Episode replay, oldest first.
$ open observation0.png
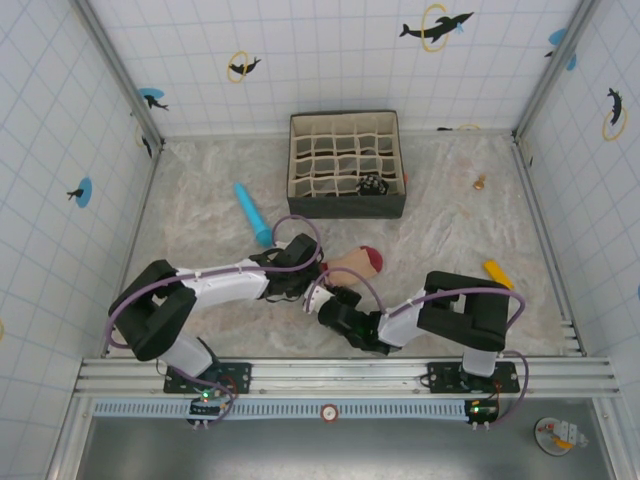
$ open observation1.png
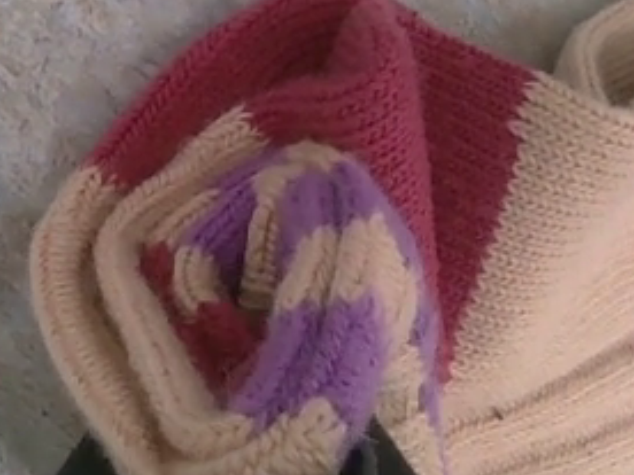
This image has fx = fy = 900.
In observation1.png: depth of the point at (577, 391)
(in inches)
5.5
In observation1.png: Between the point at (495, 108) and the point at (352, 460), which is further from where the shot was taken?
point at (495, 108)
